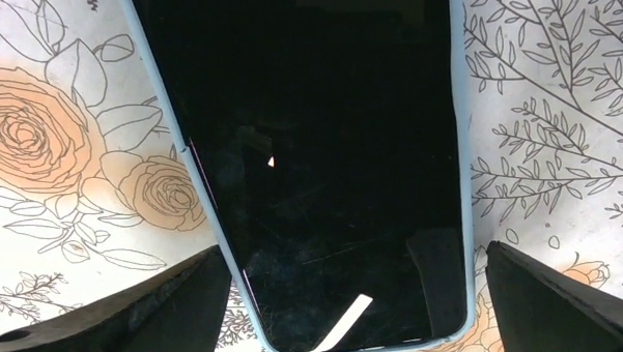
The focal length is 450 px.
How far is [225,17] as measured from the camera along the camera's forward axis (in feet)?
0.350

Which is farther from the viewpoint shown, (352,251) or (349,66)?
(352,251)

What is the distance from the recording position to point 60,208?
0.148 metres

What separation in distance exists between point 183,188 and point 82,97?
3.6cm

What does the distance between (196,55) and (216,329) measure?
0.078 metres

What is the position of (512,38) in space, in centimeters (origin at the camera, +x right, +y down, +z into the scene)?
(5.3, -3.6, 11.4)

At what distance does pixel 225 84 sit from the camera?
0.114m

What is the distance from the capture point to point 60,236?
0.153 meters

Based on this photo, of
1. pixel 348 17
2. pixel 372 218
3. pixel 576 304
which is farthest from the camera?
pixel 372 218

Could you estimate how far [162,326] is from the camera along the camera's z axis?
10.0cm

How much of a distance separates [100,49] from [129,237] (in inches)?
2.39

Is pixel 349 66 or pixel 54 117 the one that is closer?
pixel 349 66

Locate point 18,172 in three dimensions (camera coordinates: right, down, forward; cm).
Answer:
(-8.6, -0.1, 14.2)

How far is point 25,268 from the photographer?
0.161 meters

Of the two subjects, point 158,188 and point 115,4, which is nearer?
point 115,4

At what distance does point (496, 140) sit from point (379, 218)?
0.136 ft

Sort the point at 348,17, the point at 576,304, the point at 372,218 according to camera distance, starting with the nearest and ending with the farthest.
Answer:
the point at 576,304 < the point at 348,17 < the point at 372,218

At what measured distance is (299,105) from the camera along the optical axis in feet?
0.379

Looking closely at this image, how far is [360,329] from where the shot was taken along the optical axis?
0.150m

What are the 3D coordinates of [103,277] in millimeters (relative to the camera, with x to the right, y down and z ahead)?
(-71, 36, 161)

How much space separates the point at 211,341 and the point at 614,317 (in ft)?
0.340

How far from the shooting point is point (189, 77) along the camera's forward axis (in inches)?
4.47

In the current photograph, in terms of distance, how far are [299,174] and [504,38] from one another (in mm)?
65
